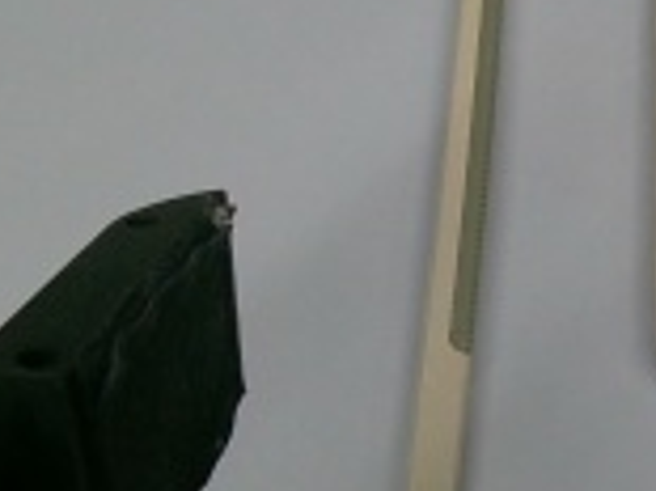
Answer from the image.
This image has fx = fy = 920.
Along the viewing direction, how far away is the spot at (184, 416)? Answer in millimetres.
Roughly 93 mm.

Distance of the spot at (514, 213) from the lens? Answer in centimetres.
Its depth is about 24.1 cm.

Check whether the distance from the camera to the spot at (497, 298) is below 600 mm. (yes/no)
yes

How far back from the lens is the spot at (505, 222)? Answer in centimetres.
24.0 cm.

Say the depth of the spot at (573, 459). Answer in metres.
Roughly 0.212 m.

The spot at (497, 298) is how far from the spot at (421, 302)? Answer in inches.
Around 0.8 in, point to point.

